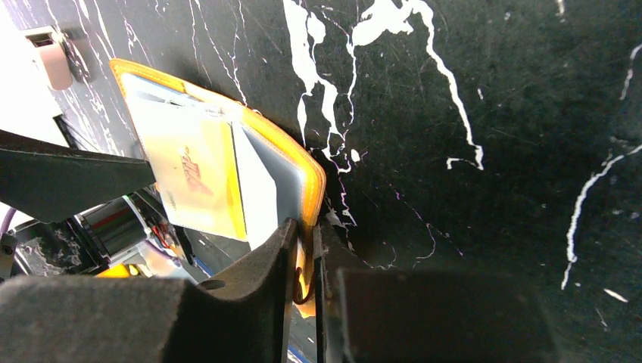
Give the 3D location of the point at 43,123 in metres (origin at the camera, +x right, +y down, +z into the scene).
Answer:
(-0.478, -0.106, 0.558)

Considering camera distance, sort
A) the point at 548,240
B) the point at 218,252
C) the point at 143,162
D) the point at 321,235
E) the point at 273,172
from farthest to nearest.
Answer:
the point at 218,252, the point at 143,162, the point at 273,172, the point at 321,235, the point at 548,240

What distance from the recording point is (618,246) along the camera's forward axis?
73mm

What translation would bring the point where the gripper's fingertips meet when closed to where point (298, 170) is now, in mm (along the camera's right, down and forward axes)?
(-1, -23, -19)

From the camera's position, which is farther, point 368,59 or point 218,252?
point 218,252

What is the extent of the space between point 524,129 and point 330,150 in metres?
0.066

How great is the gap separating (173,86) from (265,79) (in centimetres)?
6.6

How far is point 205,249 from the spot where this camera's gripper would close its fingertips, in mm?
210

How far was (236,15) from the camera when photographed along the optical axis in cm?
12.4

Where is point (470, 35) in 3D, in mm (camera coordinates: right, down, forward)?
(34, -34, 74)

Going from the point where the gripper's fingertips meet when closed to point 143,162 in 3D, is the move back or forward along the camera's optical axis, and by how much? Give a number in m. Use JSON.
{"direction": "forward", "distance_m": 0.041}

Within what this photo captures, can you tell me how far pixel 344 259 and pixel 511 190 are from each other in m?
0.047

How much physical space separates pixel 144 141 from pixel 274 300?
13.5 centimetres

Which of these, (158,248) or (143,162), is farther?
(158,248)

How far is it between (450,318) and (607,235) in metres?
0.068

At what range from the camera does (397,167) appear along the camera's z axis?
0.348 ft

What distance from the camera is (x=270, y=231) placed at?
6.77 inches

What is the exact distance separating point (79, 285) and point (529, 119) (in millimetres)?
86

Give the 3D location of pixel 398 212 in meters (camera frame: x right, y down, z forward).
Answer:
(0.027, 0.010, 0.115)

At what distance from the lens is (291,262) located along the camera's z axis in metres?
0.124

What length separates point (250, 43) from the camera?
12.7 cm

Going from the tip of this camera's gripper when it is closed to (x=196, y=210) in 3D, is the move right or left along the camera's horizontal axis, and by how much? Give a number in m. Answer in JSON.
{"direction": "left", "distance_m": 0.069}

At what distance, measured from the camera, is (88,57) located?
0.282 meters

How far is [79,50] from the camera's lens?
0.291 meters

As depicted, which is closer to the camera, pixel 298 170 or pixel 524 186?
pixel 524 186

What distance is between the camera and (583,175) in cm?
7.1

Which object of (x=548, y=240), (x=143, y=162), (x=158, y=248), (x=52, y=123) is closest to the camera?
(x=548, y=240)
